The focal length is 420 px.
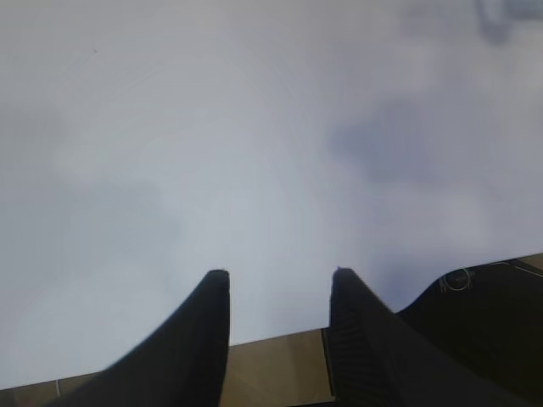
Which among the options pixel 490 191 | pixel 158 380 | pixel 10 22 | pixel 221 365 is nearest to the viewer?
pixel 158 380

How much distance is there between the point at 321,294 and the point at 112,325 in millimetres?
168

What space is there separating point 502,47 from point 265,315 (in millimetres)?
285

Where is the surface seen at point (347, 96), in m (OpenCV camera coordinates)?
(0.062, -0.076, 0.341)

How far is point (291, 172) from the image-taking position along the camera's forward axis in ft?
1.107

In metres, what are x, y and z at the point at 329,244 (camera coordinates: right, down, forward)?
(0.046, 0.044, 0.330)

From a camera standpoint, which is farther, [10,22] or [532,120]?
[10,22]

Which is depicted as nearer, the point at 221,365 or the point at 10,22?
the point at 221,365

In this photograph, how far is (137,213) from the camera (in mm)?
343

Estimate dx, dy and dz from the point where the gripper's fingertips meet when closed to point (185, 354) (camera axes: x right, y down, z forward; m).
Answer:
(-0.018, -0.002, -0.044)

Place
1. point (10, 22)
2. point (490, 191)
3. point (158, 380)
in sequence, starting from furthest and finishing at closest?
1. point (10, 22)
2. point (490, 191)
3. point (158, 380)

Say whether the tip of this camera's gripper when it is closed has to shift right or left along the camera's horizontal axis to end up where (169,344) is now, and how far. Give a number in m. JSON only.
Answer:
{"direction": "left", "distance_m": 0.022}

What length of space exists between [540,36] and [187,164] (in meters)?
0.302

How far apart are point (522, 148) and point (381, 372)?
0.317 m

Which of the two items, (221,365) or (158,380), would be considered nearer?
(158,380)

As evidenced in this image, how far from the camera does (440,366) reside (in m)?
0.072

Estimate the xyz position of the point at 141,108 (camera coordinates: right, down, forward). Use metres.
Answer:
(-0.109, -0.068, 0.352)

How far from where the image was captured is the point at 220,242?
1.102ft

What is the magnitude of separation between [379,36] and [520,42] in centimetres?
11.0

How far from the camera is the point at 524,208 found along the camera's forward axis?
0.323 m

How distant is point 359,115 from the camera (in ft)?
1.110

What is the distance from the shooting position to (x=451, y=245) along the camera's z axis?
0.324m

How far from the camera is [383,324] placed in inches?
3.42

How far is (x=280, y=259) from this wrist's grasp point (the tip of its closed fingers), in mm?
212

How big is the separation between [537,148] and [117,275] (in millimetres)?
345

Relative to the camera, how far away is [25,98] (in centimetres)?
35.9

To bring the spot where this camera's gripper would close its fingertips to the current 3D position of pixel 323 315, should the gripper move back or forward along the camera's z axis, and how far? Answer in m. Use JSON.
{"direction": "forward", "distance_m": 0.205}
